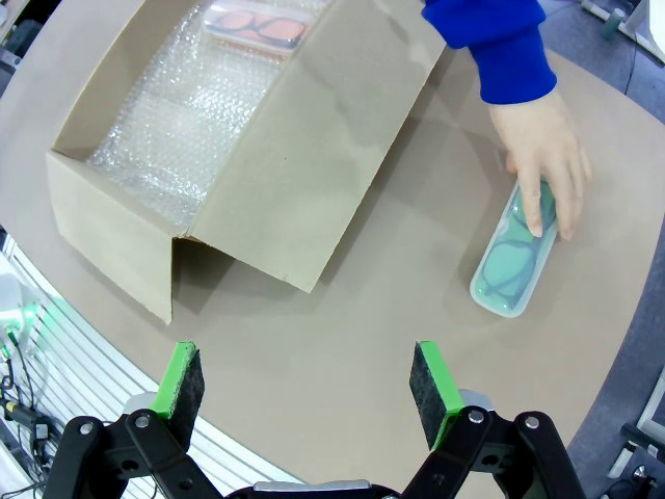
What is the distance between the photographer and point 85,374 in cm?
60.3

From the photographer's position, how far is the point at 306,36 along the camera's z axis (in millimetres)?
317

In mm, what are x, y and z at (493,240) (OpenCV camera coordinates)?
(156, -16, 346)

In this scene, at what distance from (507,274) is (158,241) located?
0.330 metres

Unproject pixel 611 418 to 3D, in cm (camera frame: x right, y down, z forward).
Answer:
(101.2, 58.7, 101.3)

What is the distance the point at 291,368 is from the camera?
387mm

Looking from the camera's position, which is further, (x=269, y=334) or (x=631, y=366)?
(x=631, y=366)

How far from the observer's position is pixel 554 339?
34.3cm

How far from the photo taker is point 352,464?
368 millimetres

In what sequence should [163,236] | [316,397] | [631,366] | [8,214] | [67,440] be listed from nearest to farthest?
[67,440] → [163,236] → [316,397] → [8,214] → [631,366]

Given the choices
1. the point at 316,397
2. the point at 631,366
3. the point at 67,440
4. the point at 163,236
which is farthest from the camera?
the point at 631,366

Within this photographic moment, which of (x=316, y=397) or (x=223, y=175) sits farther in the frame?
(x=316, y=397)

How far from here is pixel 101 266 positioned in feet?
1.296

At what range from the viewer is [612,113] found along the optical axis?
348mm

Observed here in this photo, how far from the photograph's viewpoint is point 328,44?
1.042 ft

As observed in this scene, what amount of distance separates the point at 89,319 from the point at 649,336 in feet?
5.318

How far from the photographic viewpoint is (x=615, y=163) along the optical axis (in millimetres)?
344

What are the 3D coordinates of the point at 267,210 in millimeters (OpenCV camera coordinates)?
(-59, -42, 332)

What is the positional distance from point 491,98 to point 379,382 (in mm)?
293

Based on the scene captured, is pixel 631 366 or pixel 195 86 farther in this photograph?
pixel 631 366

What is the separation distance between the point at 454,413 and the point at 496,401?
0.977 ft

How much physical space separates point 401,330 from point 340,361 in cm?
7.1

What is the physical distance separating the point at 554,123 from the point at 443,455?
12.22 inches
